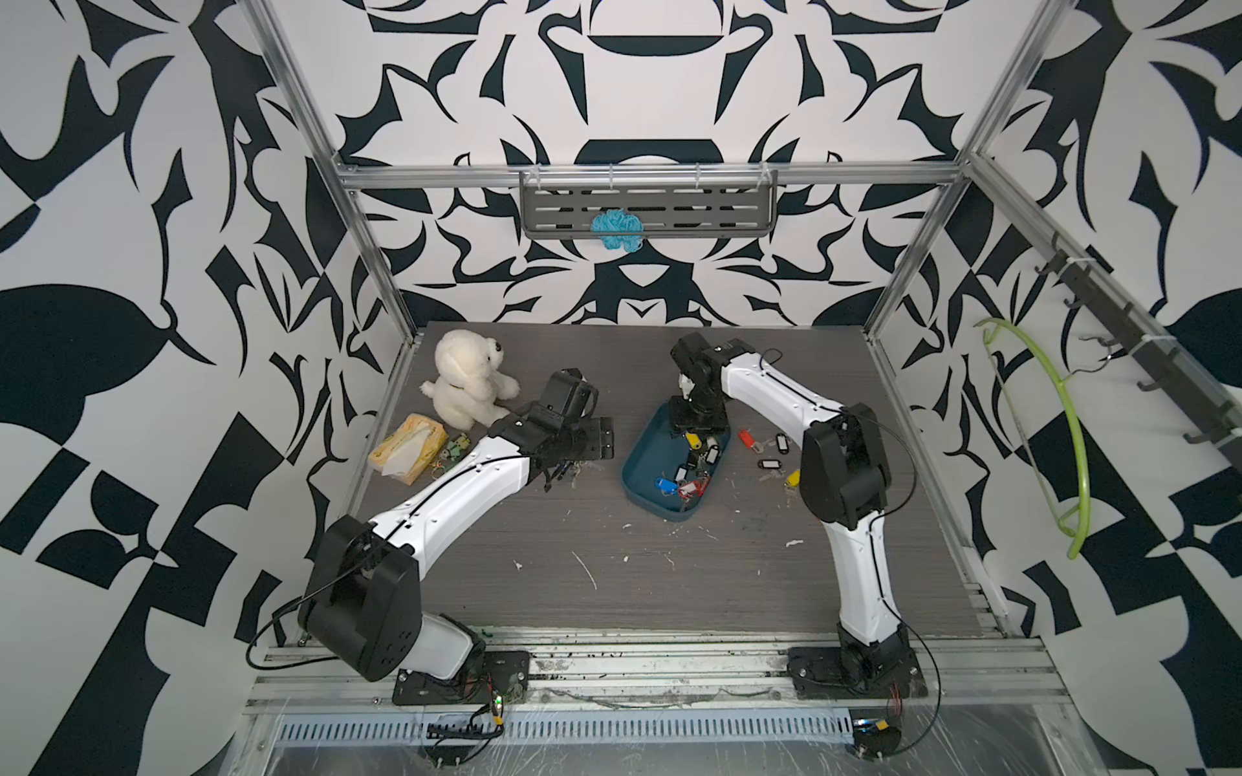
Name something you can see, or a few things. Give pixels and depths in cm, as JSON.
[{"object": "white teddy bear", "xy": [468, 388], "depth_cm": 92.3}]
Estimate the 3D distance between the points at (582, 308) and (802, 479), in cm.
75.3
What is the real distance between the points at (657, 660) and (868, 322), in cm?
95.9
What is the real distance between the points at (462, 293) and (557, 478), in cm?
52.0
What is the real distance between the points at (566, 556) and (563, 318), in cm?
60.1
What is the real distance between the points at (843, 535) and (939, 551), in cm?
44.2
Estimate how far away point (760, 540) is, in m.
0.896
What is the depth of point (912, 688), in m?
0.739
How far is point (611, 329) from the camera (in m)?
1.255
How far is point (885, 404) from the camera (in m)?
1.113
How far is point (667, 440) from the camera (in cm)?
101.9
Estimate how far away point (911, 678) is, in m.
0.748
